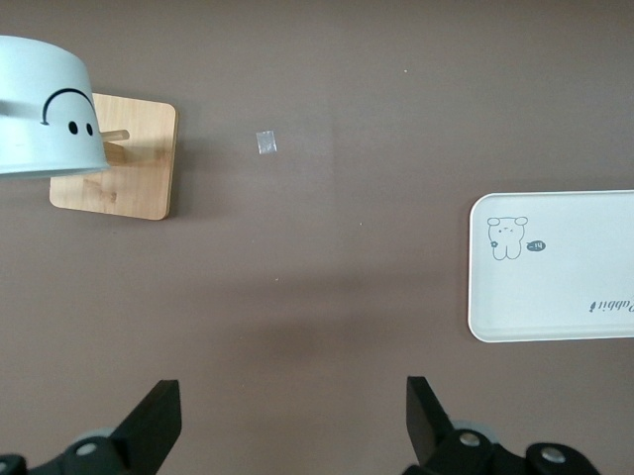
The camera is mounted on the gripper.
- What's the distance to the point at (27,66) from the camera position? No need to be exact.
- Close to 25 centimeters.
- What's the distance to the point at (34,393) from the camera position? No need to be exact.
- Close to 56 centimeters.
- What's the distance to the point at (128,159) from the camera position? No need to be exact.
- Close to 52 centimeters.
- What's the distance to the point at (77,120) from the camera position? No need to be exact.
- Close to 28 centimeters.
- What's the distance to the point at (188,28) from the camera position? No need to be exact.
- Close to 51 centimeters.
